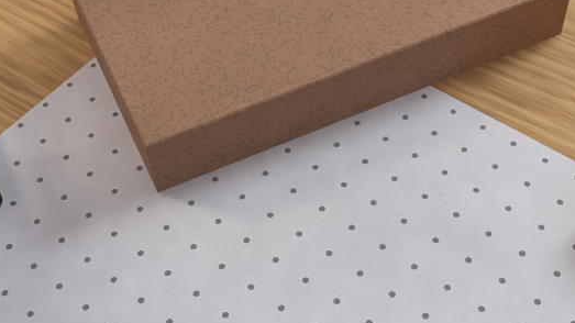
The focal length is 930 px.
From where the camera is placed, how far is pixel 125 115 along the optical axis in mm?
426

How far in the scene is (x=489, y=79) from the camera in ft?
1.476

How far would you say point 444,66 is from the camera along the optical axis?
0.442 m

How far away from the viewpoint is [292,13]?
435mm
